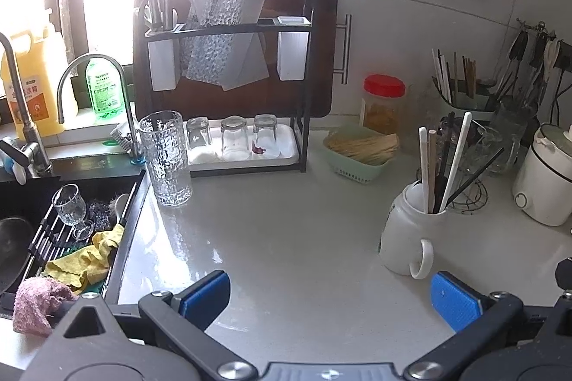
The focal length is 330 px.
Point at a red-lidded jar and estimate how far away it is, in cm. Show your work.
Pixel: (383, 92)
Opposite edges: (362, 100), (400, 107)
Apparent size = √((400 − 362)² + (107 − 100)²) = 39 px
Real size ≈ 8.5 cm
Depth = focal length × real size ÷ apparent size = 330 × 8.5 ÷ 39 = 71.9 cm
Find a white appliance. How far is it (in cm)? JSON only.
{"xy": [561, 164], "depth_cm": 53.3}
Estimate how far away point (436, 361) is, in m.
0.063
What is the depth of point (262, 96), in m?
0.628
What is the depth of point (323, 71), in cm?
63.4
